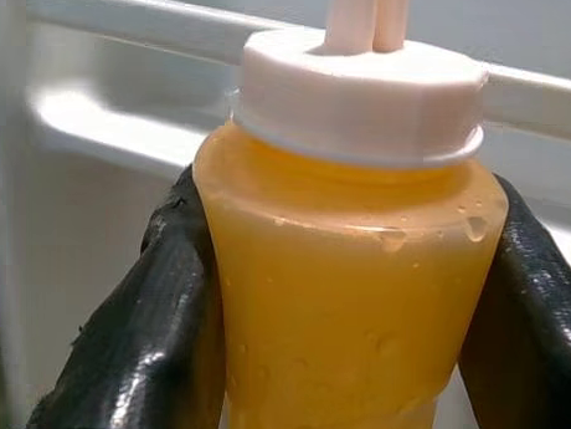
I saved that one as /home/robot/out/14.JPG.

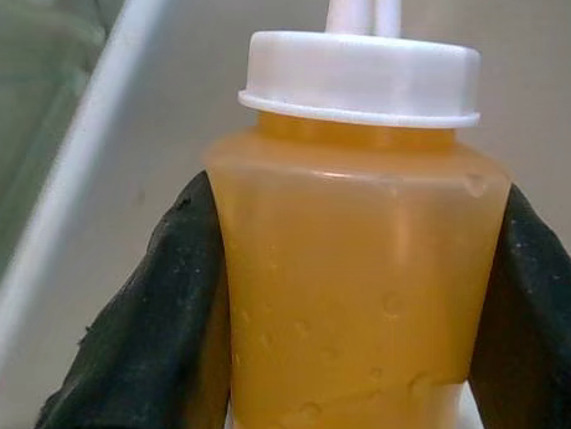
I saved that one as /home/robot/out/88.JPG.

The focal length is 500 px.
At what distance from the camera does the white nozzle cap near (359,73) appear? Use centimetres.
The camera is 6.4 cm from the white nozzle cap near (359,73).
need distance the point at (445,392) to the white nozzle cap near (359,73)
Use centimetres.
Looks like 4.9 cm.
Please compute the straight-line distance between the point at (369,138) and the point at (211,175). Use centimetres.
My estimate is 2.3 cm.
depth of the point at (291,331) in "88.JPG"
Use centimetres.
Its depth is about 7.0 cm.
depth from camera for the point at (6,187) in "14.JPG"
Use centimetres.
Maybe 17.0 cm.
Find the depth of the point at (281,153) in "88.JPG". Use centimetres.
Roughly 6.6 cm from the viewpoint.
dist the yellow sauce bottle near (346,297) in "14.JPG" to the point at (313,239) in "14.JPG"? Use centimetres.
Approximately 0.9 cm.
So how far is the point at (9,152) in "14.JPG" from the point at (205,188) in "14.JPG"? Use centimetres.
Estimated: 12.7 cm.
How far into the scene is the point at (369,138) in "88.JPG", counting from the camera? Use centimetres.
About 6.7 cm.
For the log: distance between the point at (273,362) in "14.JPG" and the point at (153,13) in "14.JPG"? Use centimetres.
Somewhere around 10.3 cm.
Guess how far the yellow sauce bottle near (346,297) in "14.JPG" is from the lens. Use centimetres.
6.1 cm or so.
